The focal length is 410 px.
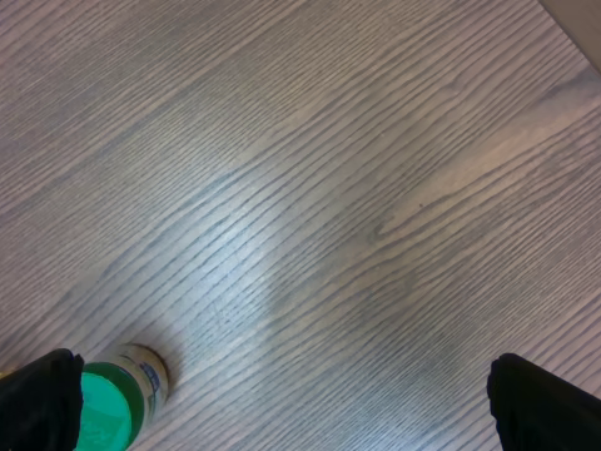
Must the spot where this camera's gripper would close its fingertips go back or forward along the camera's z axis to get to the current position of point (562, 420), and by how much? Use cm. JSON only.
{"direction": "back", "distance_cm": 2.6}

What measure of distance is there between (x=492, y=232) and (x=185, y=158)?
11.07 inches

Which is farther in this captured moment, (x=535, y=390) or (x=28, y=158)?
(x=28, y=158)

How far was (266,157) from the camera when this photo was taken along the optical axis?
1.186 ft

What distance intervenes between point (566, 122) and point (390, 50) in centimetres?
17.5

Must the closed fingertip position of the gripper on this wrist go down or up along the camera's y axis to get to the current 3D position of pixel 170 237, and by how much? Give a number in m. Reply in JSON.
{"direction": "up", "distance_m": 0.024}

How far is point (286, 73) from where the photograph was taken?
0.37m

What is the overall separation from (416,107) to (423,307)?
0.590ft

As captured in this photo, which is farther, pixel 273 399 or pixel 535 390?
pixel 273 399

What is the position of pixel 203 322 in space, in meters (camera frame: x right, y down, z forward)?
(-0.084, 0.084, 0.350)

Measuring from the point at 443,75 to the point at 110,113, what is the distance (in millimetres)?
304

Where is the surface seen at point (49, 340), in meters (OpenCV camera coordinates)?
(-0.216, 0.099, 0.345)

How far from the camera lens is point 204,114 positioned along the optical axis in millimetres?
363

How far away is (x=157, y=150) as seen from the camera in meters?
0.36

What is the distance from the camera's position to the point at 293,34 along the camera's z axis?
370mm

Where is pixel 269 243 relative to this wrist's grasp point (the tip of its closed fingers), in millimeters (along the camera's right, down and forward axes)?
(-26, -19, 261)

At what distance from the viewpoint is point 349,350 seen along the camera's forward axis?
352mm

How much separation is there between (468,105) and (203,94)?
0.792 feet

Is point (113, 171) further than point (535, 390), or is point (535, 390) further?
point (113, 171)

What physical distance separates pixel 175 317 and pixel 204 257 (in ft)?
0.19

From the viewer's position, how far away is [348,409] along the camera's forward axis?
349 millimetres

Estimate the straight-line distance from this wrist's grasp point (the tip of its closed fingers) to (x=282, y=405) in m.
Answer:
0.28

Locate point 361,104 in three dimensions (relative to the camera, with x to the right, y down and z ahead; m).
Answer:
(0.055, -0.109, 0.368)

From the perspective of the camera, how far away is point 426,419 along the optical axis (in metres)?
0.35

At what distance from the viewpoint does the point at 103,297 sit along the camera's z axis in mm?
349
